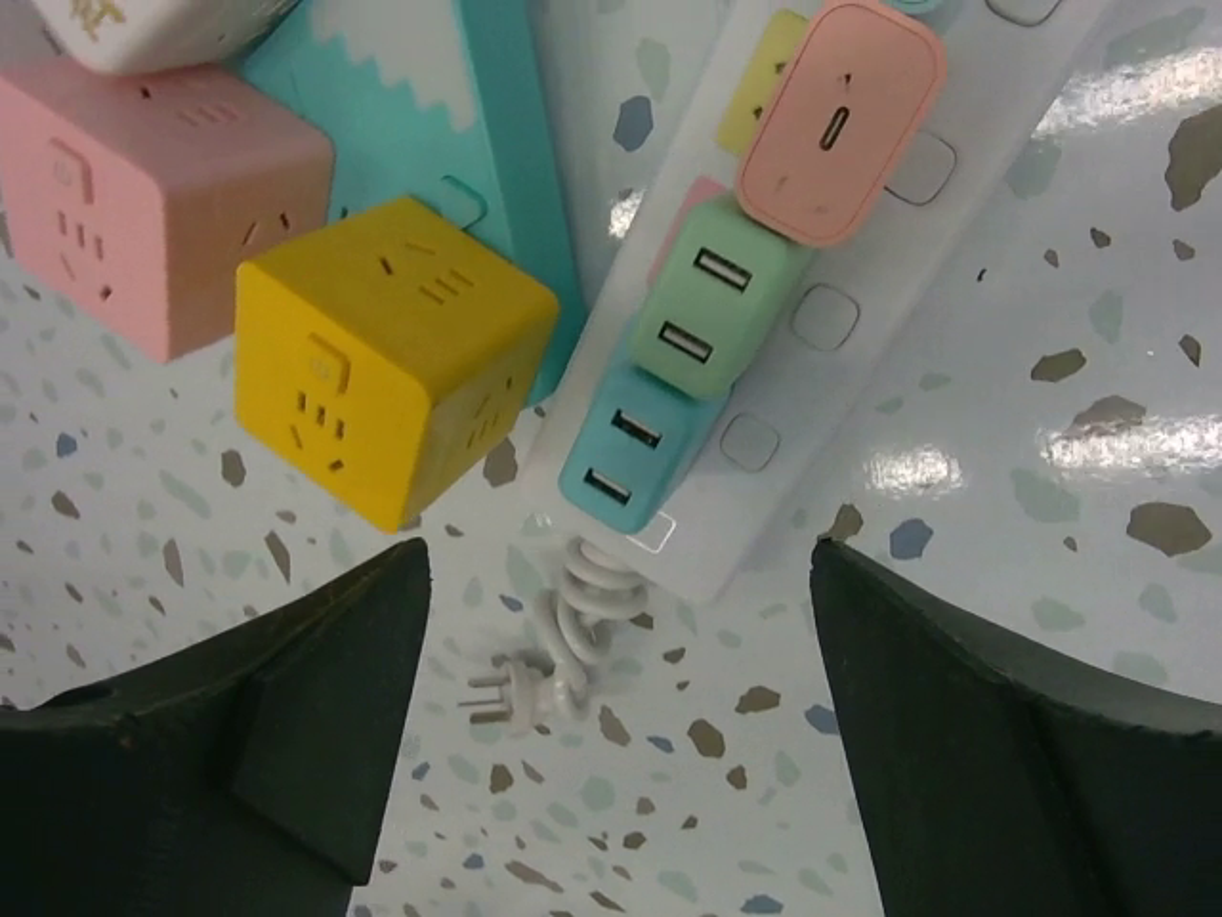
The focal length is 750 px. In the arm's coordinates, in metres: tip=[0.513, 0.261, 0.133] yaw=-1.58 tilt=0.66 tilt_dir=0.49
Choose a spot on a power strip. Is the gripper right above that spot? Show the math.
Power strip: at (1012, 48)
Where the gripper would land: (720, 452)
Error right in the picture ≈ 0.064 m
Error up in the picture ≈ 0.102 m
Picture right, in the arm's axes = (cos(yaw), sin(yaw)) = (cos(-1.58), sin(-1.58)) = (-0.009, -1.000)
Picture up, in the arm's axes = (-sin(yaw), cos(yaw)) = (1.000, -0.009)
Move = error right × picture right + error up × picture up = 0.064 × (-0.009, -1.000) + 0.102 × (1.000, -0.009) = (0.101, -0.065) m
Goal = tip + move = (0.513, 0.261) + (0.101, -0.065) = (0.614, 0.196) m
Length of the move = √(0.101² + (-0.065)²) = 0.120 m
Lined up (within 0.02 m)? 0.120 ≥ 0.02, so no
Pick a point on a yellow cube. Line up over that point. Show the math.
Yellow cube: at (392, 339)
Where the gripper would land: (720, 452)
Error right in the picture ≈ -0.063 m
Error up in the picture ≈ 0.039 m
Picture right, in the arm's axes = (cos(yaw), sin(yaw)) = (cos(-1.58), sin(-1.58)) = (-0.009, -1.000)
Picture up, in the arm's axes = (-sin(yaw), cos(yaw)) = (1.000, -0.009)
Move = error right × picture right + error up × picture up = -0.063 × (-0.009, -1.000) + 0.039 × (1.000, -0.009) = (0.040, 0.063) m
Goal = tip + move = (0.513, 0.261) + (0.040, 0.063) = (0.553, 0.324) m
Length of the move = √(0.040² + 0.063²) = 0.075 m
Lined up before moving (within 0.02 m)? 0.075 ≥ 0.02, so no
